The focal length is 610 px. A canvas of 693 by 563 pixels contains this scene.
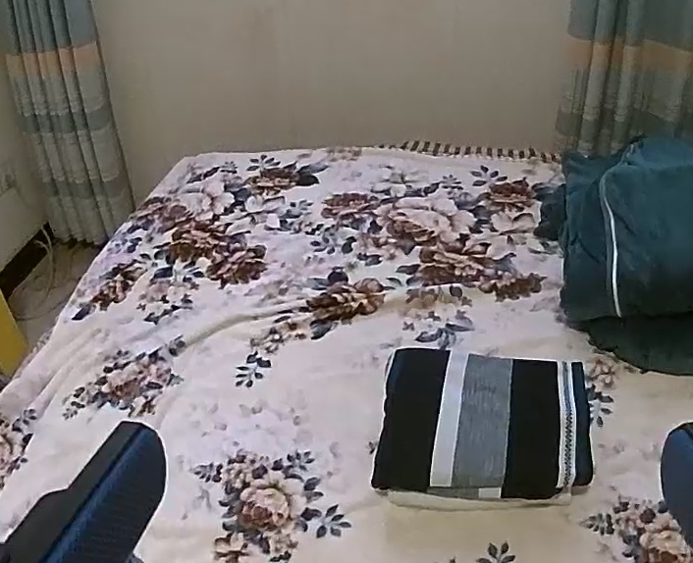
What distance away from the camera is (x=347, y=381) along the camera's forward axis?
922 mm

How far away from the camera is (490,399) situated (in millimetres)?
842

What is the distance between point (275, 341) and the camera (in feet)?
3.27

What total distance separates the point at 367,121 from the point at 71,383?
112.4 cm

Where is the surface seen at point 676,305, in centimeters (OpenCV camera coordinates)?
(50.2, 4.3, 82.2)

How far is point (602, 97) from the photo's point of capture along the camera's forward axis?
1396 mm

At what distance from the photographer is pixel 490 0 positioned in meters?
1.41

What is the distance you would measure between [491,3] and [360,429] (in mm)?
1151

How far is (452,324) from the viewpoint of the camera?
1.01 m

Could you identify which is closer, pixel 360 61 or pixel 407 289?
pixel 407 289

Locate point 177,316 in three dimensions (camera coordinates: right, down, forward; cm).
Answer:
(-30.8, 6.5, 106.5)

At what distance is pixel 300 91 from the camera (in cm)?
168.3

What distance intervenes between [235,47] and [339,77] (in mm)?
321

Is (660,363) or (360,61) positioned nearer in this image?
(660,363)

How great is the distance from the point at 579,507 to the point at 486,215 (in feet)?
2.26

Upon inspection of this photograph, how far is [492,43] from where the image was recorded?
1.48 meters

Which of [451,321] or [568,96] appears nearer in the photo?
[451,321]

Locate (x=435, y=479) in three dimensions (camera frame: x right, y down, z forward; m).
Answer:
(0.111, 0.258, 0.747)

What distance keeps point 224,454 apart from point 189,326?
29.3 centimetres

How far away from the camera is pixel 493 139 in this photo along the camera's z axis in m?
1.65

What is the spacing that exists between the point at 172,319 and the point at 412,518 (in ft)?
1.86
